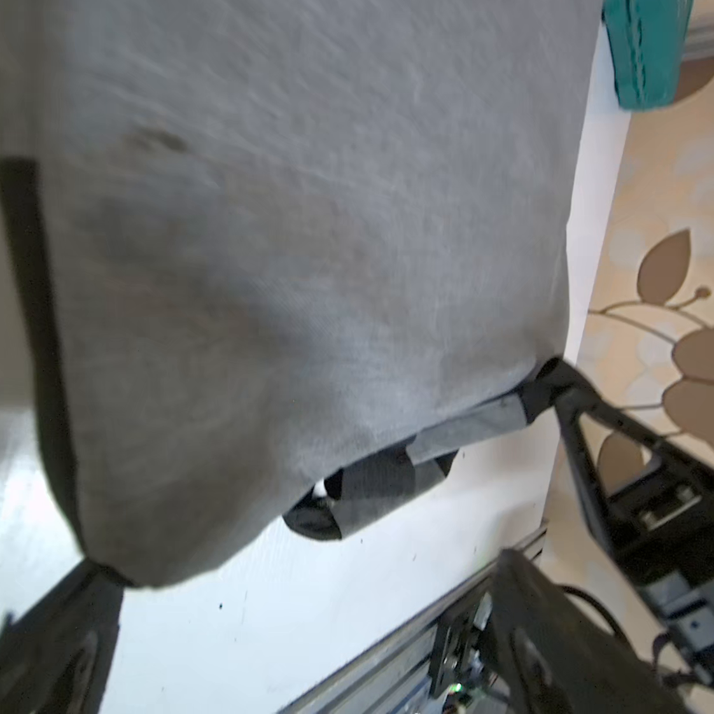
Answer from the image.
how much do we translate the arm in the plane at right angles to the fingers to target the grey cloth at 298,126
0cm left, 8cm up
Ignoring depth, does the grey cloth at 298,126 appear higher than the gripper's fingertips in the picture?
yes
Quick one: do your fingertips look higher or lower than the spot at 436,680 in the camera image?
higher
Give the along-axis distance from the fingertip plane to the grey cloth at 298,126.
~4cm
